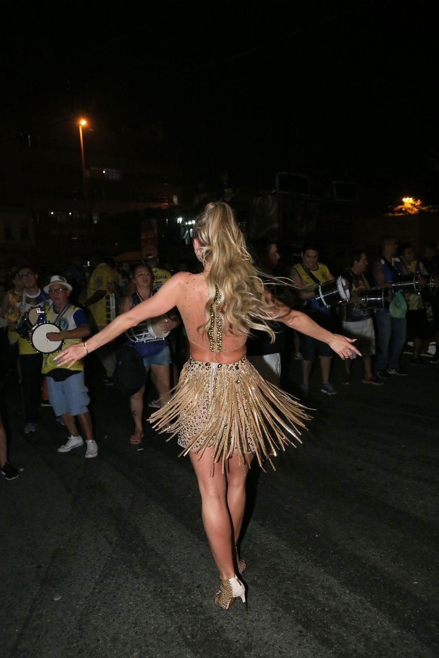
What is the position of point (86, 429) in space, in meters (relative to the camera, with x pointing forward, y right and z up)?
(4.89, -1.39, -1.05)

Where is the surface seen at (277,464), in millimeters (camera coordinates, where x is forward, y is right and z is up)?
(4473, 556, -1297)

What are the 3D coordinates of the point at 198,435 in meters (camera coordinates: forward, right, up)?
(2.53, -0.11, -0.58)

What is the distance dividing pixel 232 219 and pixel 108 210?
47.8m

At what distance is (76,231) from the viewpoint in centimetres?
4309

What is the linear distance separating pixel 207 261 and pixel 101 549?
7.09ft

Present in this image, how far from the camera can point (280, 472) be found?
14.1 feet

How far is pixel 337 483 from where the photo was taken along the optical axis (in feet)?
13.2

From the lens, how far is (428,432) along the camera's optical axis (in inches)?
199

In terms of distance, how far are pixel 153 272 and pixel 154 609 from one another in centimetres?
425

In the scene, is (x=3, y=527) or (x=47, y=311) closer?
(x=3, y=527)

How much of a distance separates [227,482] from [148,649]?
90cm

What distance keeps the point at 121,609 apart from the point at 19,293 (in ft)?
16.3

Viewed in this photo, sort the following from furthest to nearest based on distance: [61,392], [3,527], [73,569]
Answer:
[61,392] > [3,527] > [73,569]

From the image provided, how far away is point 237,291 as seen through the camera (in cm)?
240

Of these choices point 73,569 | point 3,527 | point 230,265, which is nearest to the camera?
point 230,265

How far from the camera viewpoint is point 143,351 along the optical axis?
16.5 ft

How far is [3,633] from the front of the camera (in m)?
2.54

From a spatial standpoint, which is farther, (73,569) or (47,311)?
(47,311)

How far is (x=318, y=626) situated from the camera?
96.1 inches

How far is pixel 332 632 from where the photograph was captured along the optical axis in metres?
2.40

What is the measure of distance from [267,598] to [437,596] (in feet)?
3.11

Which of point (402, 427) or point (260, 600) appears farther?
point (402, 427)
